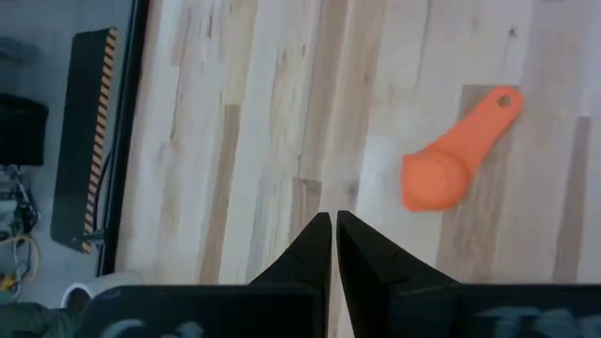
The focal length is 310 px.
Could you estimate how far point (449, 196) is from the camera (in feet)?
0.925

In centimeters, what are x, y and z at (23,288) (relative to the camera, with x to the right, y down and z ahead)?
(-218.9, 91.2, 236.0)

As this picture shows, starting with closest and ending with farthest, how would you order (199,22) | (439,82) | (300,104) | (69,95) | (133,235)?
(439,82)
(300,104)
(199,22)
(133,235)
(69,95)

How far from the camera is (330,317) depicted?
34.3 centimetres

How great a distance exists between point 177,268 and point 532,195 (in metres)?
0.449

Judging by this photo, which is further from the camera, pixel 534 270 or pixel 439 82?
pixel 439 82

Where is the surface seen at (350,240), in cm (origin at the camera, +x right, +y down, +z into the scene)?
(1.3, 1.8, 8.1)

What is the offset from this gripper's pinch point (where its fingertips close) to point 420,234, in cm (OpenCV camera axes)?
(10.7, 4.3, 19.5)

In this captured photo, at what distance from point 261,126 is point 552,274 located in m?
0.335

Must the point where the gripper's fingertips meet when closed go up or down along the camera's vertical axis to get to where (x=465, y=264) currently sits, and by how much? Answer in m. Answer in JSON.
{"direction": "down", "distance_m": 0.068}

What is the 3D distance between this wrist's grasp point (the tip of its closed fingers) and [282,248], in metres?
0.277

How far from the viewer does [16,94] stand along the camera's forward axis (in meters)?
2.584

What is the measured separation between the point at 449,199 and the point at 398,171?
5.7 centimetres

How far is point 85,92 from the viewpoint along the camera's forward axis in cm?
211.2

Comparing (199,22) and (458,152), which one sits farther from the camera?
(199,22)

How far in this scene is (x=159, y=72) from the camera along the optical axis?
0.489m

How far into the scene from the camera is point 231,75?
42.2 centimetres

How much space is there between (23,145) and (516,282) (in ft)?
10.192

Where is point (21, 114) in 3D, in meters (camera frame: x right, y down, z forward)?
(-2.152, -0.444, 2.293)

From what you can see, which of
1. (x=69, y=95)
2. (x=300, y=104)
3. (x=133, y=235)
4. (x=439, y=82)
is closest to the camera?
(x=439, y=82)

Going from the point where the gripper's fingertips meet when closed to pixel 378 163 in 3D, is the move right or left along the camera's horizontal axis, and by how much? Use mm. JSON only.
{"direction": "right", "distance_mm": 71}

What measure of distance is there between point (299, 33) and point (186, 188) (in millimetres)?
269

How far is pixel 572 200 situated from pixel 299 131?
26.9 centimetres

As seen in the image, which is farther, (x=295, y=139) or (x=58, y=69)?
(x=58, y=69)

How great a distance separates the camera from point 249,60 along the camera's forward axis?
1.342ft

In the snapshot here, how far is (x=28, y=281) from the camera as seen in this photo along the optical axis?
2336 millimetres

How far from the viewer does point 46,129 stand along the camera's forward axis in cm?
234.9
